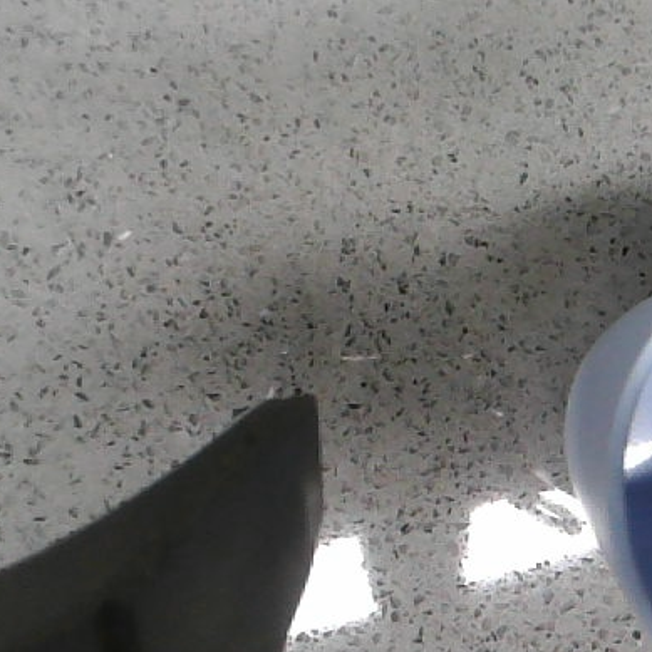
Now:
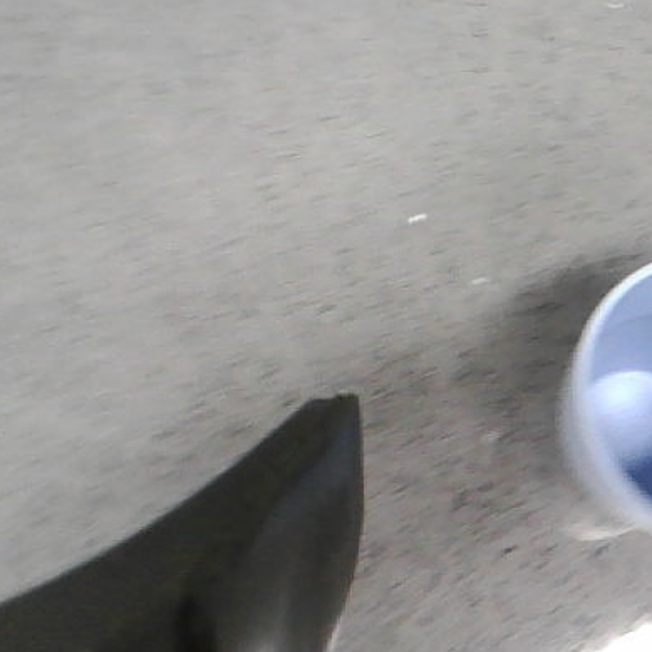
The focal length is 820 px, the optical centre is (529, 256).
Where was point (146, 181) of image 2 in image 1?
out of view
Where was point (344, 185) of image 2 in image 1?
out of view
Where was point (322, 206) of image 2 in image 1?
out of view
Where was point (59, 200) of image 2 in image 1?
out of view
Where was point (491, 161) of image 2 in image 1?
out of view
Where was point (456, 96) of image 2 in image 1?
out of view
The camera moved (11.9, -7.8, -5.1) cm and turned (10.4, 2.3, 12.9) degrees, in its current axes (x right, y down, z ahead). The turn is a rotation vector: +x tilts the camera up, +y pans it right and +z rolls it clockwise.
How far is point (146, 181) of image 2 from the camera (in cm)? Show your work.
In image 1: out of view, so can't triangulate
Depth by eye ≈ 32.2 cm
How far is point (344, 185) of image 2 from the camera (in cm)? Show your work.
In image 1: out of view, so can't triangulate
Depth by eye ≈ 33.1 cm
